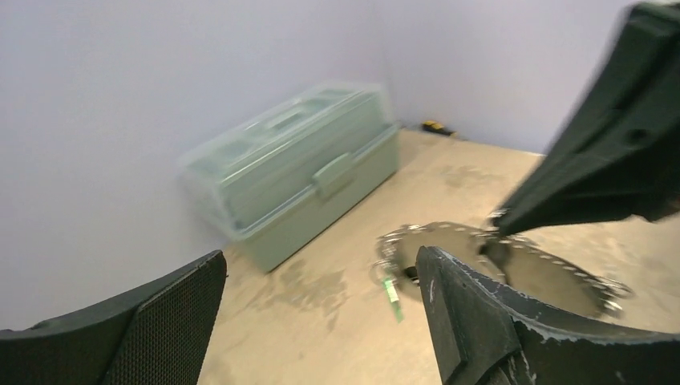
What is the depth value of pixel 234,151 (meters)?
0.606
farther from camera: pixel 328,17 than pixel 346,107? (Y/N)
Y
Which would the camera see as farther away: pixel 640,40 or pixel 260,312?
pixel 260,312
